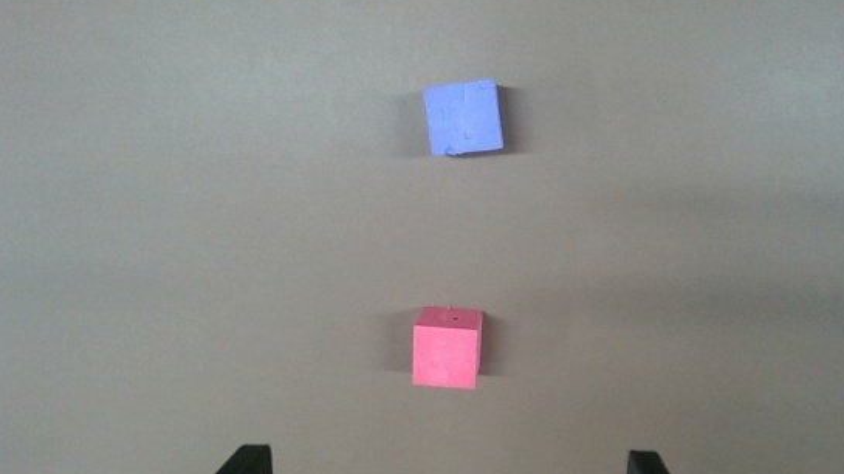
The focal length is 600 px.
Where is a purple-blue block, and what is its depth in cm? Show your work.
Location: (463, 112)
Edge pixels: (428, 122), (499, 114)
Apparent size = √((499 - 428)² + (122 - 114)²) = 71 px
Real size ≈ 6.1 cm
Distance = focal length × real size / apparent size = 600 × 6.1 / 71 = 51.5 cm
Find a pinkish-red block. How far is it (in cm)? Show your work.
Location: (446, 332)
Edge pixels: (444, 385), (449, 306)
Apparent size = √((449 - 444)² + (385 - 306)²) = 79 px
Real size ≈ 7.9 cm
Distance = focal length × real size / apparent size = 600 × 7.9 / 79 = 60.0 cm
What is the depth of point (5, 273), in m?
0.627
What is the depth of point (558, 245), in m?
0.589
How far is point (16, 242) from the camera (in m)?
0.619
